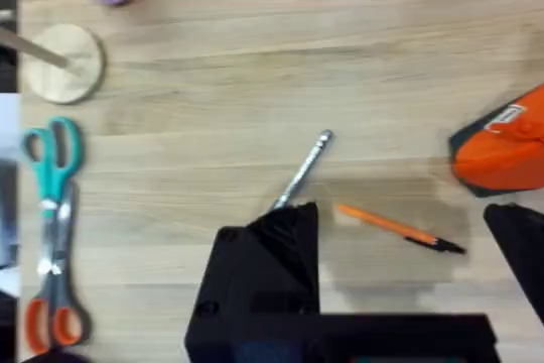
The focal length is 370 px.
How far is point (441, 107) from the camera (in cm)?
42.0
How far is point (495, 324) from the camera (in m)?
0.40
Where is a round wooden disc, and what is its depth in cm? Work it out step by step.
Location: (63, 86)
Opposite edges: (65, 24), (65, 103)
Apparent span = 103 - 24 = 79 px
Physical span ≈ 10.1 cm
Distance = focal length * physical span / apparent span = 370 * 10.1 / 79 = 47.3 cm
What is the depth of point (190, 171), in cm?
44.5
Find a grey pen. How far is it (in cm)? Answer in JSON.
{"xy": [294, 186], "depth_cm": 42.8}
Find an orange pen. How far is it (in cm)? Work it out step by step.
Location: (413, 235)
Opposite edges: (338, 205), (461, 253)
Apparent span = sqrt((461 - 338)^2 + (253 - 205)^2) = 132 px
Physical span ≈ 14.5 cm
Distance = focal length * physical span / apparent span = 370 * 14.5 / 132 = 40.6 cm
